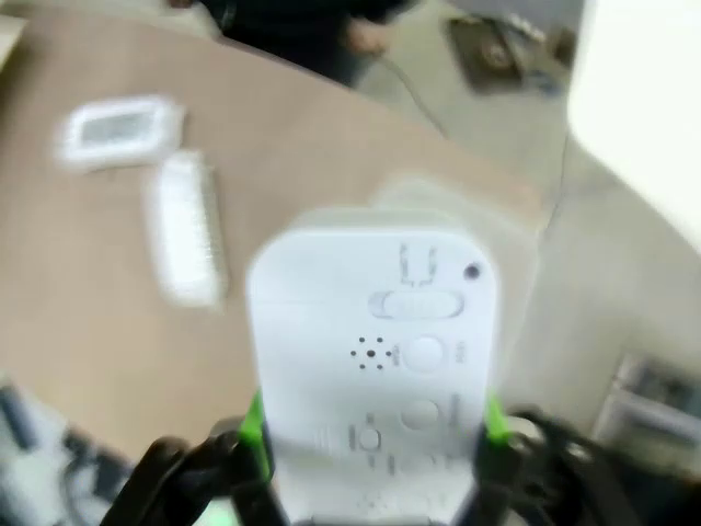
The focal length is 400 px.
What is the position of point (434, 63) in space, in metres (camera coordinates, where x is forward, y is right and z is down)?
(1.441, 0.342, -0.850)

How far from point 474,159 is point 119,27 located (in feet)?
1.91

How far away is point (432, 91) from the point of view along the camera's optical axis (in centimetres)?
143.6

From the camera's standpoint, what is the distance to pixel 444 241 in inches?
3.57

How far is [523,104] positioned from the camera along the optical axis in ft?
4.87

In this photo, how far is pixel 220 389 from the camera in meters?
0.49

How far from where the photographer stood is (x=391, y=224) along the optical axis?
0.310 feet

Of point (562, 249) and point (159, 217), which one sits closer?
point (159, 217)

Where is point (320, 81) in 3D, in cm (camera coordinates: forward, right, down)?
(50.0, -4.0, -26.0)

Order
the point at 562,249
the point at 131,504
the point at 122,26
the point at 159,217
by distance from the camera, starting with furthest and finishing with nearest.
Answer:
1. the point at 562,249
2. the point at 122,26
3. the point at 159,217
4. the point at 131,504

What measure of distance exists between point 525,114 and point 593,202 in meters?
0.47

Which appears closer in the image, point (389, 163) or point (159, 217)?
point (159, 217)

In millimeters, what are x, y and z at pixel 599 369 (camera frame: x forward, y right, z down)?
(1448, 1078, 421)

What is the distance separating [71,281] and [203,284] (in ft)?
0.78

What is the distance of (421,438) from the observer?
10.5cm

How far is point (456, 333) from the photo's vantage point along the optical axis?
96 mm

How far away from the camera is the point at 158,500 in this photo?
7.7cm

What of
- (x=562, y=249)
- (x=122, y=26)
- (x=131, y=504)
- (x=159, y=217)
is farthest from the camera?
(x=562, y=249)

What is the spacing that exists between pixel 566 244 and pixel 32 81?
1.71 m

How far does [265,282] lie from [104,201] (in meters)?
0.50

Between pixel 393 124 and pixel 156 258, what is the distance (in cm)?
36.2

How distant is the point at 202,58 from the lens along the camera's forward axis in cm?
48.0

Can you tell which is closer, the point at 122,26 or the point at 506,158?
the point at 122,26
